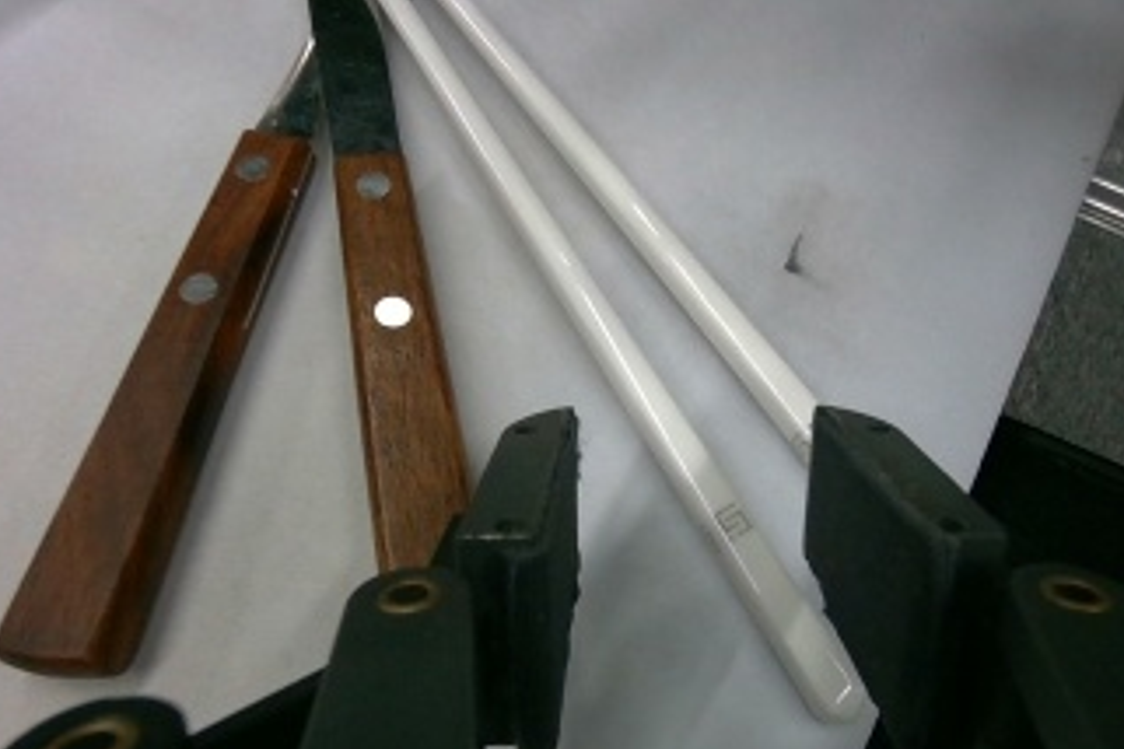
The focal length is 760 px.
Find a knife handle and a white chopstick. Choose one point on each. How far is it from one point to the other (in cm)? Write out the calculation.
Knife handle: at (89, 586), depth ≈ 10.7 cm
White chopstick: at (807, 645), depth ≈ 11.2 cm
Difference in the image plane ≈ 10.3 cm
Depth difference = 11.2 - 10.7 = 0.5 cm
Straight-line distance = √(difference in the image plane² + depth difference²) = √(10.3² + 0.5²) = 10.3 cm
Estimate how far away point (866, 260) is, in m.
0.149
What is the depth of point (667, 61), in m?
0.169
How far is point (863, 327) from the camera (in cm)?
14.2
